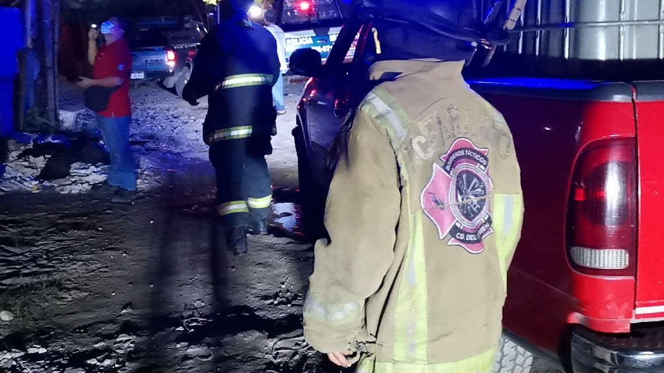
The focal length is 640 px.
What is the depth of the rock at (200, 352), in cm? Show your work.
Edge pixels: (185, 351), (212, 353)
True size ~ 13.8 cm
Apparent size = sqrt((212 - 185)**2 + (353 - 351)**2) = 27 px
Depth = focal length * true size / apparent size = 640 * 13.8 / 27 = 327.1 cm
